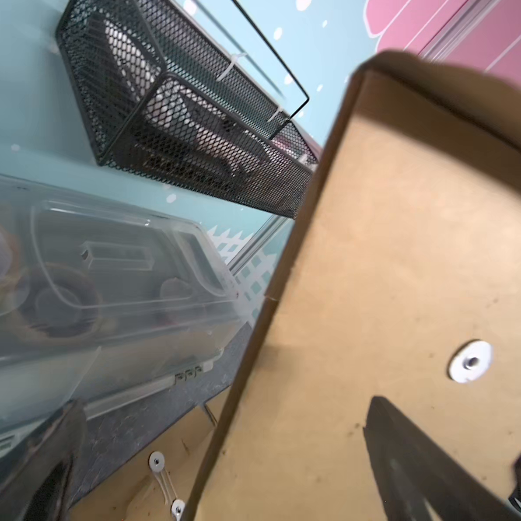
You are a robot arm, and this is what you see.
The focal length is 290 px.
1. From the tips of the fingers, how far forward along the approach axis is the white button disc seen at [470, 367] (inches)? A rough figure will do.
Estimated 2in.
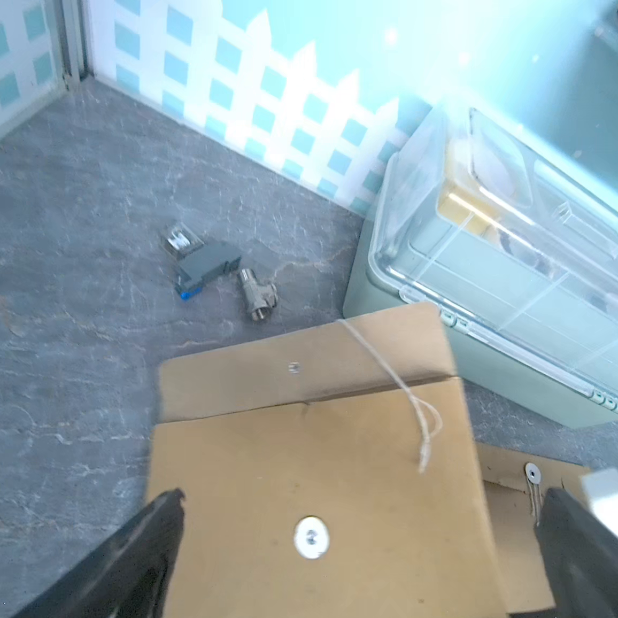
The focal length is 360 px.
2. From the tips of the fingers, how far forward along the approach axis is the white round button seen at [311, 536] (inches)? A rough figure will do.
Estimated 3in.
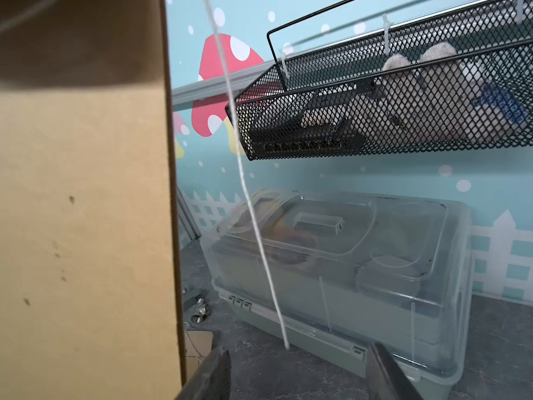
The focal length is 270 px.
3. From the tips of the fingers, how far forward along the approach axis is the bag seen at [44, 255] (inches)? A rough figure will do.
Estimated 2in.
